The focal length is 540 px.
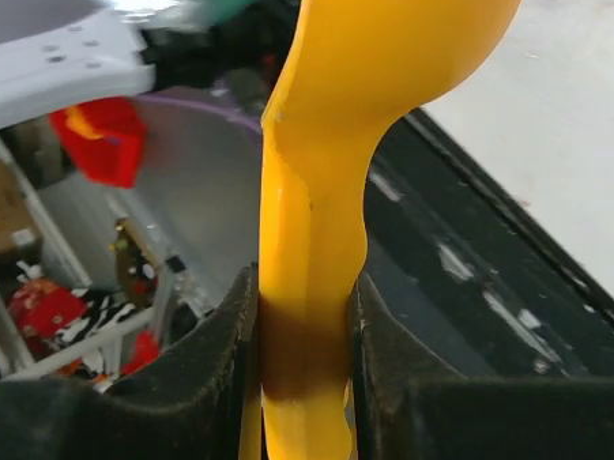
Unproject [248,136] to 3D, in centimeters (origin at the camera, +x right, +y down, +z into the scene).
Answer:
(-7.0, -11.3, 64.5)

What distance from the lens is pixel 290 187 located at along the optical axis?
117 mm

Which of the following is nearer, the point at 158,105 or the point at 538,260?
the point at 538,260

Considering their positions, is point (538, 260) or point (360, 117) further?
point (538, 260)

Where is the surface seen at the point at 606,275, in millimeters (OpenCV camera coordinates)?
(220, 34, 381)

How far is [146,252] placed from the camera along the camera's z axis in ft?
7.311

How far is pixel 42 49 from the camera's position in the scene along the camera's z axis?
0.425 metres

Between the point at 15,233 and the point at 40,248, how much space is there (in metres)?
0.109

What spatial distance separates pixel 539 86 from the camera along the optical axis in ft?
1.196

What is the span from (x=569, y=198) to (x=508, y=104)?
8.3 centimetres

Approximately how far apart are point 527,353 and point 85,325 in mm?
2172

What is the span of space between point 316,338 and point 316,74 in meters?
0.062

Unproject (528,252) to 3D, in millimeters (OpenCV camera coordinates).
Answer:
(180, 18, 424)

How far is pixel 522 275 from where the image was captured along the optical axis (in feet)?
1.429

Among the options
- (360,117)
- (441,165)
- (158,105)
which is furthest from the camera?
(158,105)

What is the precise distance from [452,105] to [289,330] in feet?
1.128

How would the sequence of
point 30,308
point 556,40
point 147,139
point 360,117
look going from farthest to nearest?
point 30,308
point 147,139
point 556,40
point 360,117

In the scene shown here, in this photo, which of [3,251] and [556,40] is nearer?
[556,40]

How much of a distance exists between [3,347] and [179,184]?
1.472 m

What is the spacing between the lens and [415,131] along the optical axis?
46.2 cm

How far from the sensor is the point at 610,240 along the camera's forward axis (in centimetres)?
36.8

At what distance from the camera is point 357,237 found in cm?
12.5

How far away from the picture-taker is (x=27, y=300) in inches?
79.75
